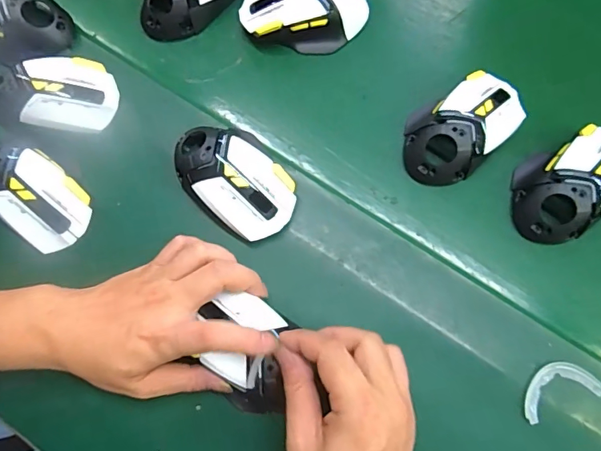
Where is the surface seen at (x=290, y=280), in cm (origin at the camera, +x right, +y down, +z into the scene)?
(-0.8, 4.6, 38.1)

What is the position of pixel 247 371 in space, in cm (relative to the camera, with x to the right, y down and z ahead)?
(-3.7, 10.3, 32.0)

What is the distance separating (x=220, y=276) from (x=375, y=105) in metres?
0.221

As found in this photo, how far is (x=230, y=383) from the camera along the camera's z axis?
0.327 metres

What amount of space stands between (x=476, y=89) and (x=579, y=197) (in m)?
0.124

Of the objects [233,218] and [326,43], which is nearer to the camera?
[233,218]

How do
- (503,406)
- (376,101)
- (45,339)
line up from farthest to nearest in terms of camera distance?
(376,101) → (503,406) → (45,339)

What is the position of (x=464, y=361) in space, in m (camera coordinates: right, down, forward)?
(0.133, 0.111, 0.367)

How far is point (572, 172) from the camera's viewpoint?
36.8 cm

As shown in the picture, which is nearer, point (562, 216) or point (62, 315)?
point (62, 315)

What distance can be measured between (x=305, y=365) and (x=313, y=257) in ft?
0.324

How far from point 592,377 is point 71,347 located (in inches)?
15.39

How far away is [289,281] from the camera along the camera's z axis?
38.1cm

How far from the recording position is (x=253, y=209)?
36.5cm

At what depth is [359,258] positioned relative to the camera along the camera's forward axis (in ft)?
1.260

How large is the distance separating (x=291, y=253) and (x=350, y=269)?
5.1 centimetres

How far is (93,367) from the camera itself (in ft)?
1.036

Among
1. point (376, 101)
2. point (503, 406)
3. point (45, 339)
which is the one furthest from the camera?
point (376, 101)

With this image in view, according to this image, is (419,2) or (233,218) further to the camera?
(419,2)

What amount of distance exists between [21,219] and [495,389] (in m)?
0.403

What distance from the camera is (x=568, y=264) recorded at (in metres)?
0.388

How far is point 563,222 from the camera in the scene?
1.221ft

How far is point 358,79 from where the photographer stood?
43.4 cm
